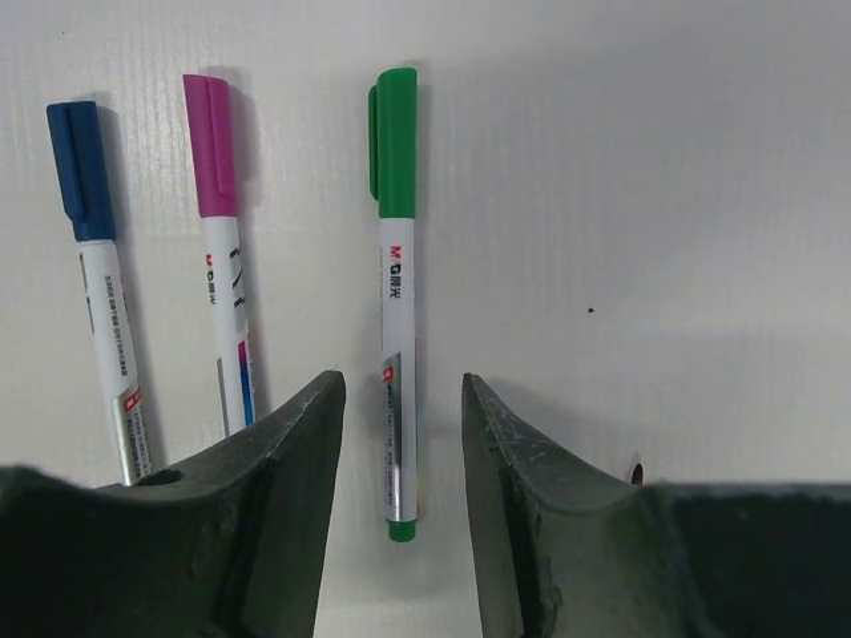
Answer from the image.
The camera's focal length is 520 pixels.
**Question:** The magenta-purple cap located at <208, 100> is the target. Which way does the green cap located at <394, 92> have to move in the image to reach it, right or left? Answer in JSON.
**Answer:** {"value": "left"}

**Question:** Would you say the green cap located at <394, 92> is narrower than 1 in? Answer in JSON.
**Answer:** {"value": true}

